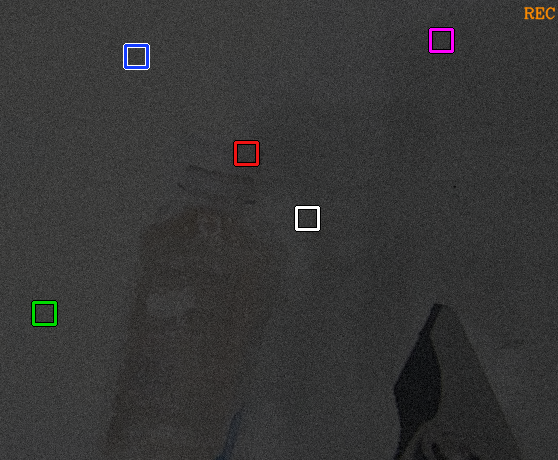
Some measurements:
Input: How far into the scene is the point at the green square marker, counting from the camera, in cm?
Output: 24.3 cm.
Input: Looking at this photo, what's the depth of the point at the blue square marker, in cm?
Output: 21.9 cm.
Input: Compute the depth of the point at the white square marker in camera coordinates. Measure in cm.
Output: 23.8 cm.
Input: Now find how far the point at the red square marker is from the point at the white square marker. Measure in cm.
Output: 4.1 cm.
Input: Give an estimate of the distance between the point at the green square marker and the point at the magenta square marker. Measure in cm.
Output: 22.3 cm.
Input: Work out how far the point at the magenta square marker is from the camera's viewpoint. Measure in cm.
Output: 22.5 cm.
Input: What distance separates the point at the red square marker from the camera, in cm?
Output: 22.9 cm.
